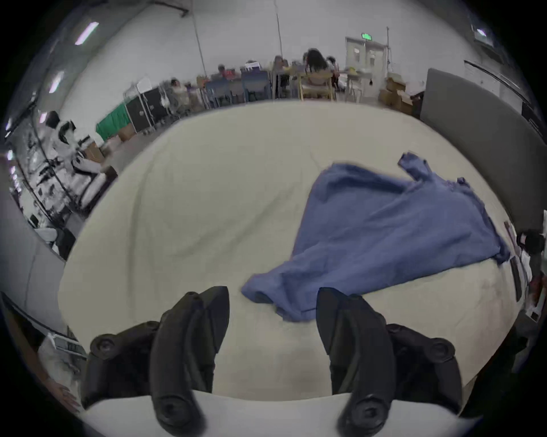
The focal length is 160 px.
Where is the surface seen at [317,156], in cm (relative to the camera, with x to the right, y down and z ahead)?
(12.2, -17.7, 42.1)

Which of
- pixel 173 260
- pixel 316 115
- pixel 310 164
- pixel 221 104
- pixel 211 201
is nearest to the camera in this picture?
pixel 173 260

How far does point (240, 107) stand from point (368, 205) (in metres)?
1.127

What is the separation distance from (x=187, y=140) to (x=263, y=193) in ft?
1.972

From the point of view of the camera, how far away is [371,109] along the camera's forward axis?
83.6 centimetres

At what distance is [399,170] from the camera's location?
0.367m

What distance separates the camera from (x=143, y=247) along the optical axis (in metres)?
0.281

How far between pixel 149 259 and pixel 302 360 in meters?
0.326

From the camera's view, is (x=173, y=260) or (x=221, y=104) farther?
(x=221, y=104)

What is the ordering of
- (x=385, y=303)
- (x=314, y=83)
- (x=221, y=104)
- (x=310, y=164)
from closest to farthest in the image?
(x=385, y=303), (x=310, y=164), (x=314, y=83), (x=221, y=104)

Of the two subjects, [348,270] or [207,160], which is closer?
[348,270]

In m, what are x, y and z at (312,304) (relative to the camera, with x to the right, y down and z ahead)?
(0.053, 0.115, 0.195)

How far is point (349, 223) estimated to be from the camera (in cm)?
27.1

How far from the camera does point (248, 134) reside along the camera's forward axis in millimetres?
570

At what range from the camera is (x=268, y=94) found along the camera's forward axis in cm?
237.5

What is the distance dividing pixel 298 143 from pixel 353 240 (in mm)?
368

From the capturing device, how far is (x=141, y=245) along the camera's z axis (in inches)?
11.24

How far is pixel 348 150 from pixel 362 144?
9.0 centimetres

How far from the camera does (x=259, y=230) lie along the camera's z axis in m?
0.284

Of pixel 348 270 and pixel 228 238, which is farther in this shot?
pixel 228 238

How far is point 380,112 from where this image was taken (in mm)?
801

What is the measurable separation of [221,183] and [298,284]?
29.6 cm

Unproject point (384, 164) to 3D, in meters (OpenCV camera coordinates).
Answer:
(0.323, -0.160, 0.386)
